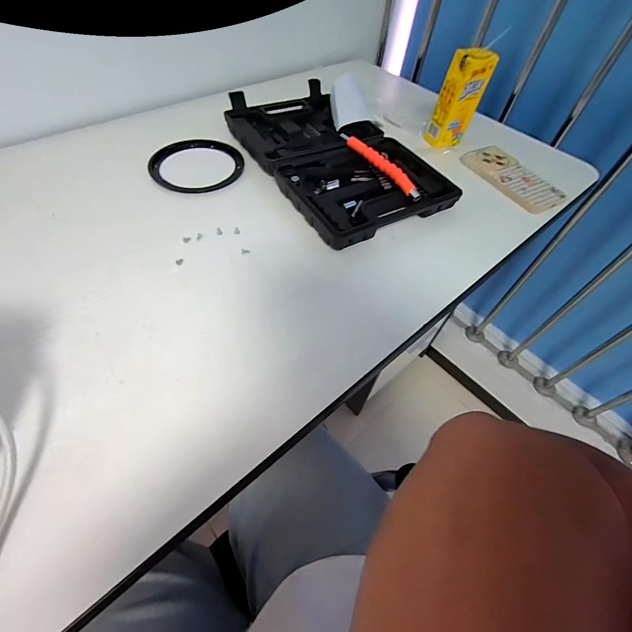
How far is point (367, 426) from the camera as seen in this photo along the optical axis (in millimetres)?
1058

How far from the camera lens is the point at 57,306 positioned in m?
0.35

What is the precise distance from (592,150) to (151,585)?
1.08 metres

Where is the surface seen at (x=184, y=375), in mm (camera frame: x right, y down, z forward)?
(-128, 58, 326)

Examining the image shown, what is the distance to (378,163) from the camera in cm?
46.3

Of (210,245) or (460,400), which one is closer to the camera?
(210,245)

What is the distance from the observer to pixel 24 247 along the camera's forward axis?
15.30 inches

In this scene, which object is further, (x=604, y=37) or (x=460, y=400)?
(x=460, y=400)

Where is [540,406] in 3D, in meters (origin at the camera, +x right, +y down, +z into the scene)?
(0.698, 0.283, 1.047)

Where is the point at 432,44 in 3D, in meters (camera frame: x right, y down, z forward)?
(0.271, -0.631, 0.782)

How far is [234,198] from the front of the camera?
0.46m

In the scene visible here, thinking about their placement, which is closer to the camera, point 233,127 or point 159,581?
point 159,581

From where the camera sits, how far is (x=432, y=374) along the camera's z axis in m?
1.20

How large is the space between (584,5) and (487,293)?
68.9cm

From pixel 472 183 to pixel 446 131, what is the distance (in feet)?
0.32

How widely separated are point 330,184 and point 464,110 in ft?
0.93

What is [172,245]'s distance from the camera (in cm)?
40.1

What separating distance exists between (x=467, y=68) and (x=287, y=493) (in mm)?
653

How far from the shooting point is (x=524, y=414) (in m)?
1.08

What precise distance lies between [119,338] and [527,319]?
42.96 inches

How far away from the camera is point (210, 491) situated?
0.30 meters

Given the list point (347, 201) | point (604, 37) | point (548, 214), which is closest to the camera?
point (347, 201)

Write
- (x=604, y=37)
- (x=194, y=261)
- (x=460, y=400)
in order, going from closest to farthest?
(x=194, y=261)
(x=604, y=37)
(x=460, y=400)
